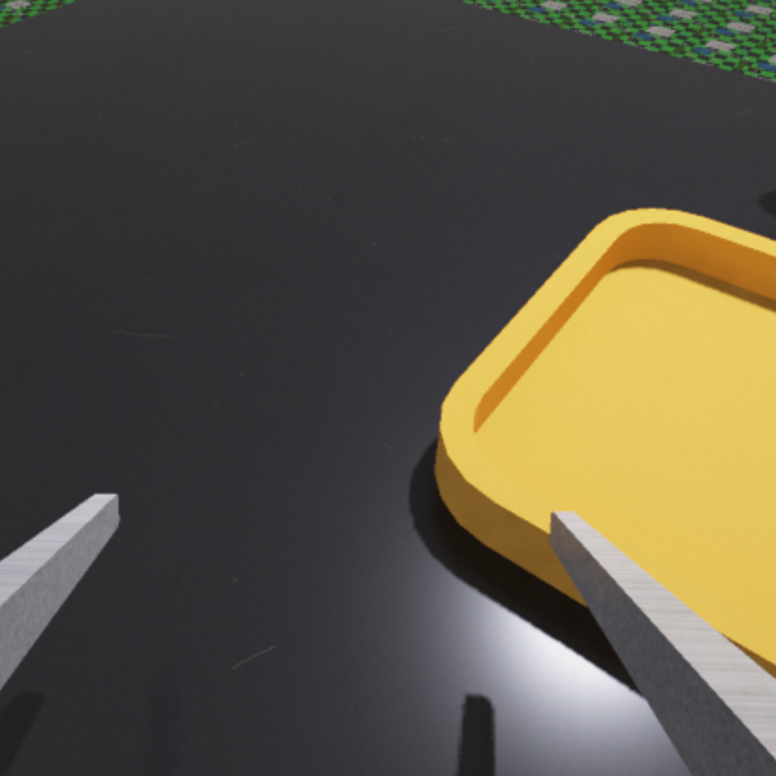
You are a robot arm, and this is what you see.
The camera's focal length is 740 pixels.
The fingertips will meet pixel (615, 256) after a gripper-frame move of 9 centimeters to the right, 5 centimeters up and 11 centimeters forward.
To aim the arm at pixel (359, 40), jog it 1 centimeter to the right and 16 centimeters up.
Measured against the claw, the tray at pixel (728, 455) lies right.
To aim the arm at pixel (444, 605), jog it 2 centimeters to the right and 3 centimeters down.
The gripper's remaining advance to be level with the tray is 5 centimeters.
